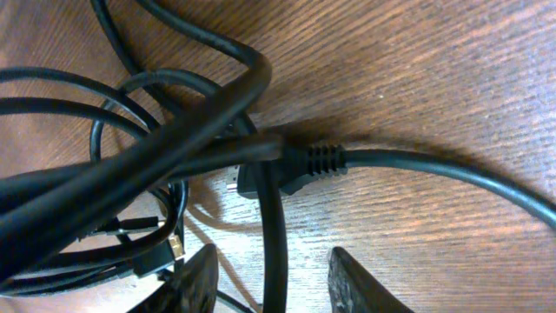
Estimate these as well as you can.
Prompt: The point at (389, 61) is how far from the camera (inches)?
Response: about 3.4 in

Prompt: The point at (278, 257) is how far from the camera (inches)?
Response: about 3.4 in

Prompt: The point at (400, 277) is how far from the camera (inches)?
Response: about 4.6 in

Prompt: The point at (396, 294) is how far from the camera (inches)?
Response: about 4.8 in

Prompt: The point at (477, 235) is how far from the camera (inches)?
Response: about 3.7 in

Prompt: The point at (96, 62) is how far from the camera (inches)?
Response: about 5.9 in

